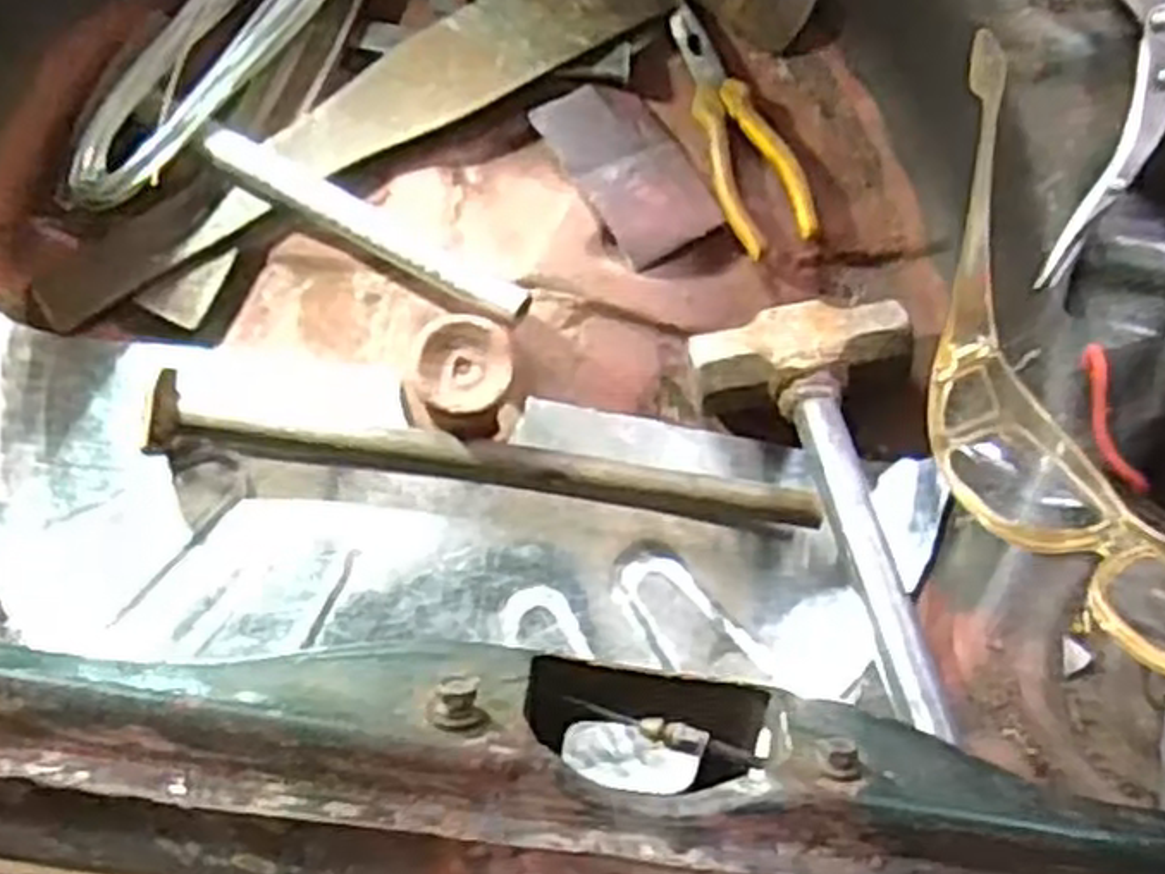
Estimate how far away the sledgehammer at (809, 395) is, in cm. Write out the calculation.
Opposite edges: (877, 301), (926, 733)
Actual span across the line of sight: about 22.9 cm
Span in pixels = sqrt((926 - 877)^2 + (733 - 301)^2) = 435 px
Focal length: about 1160 px
Depth = focal length * actual span / span in pixels = 1160 * 22.9 / 435 = 61.1 cm
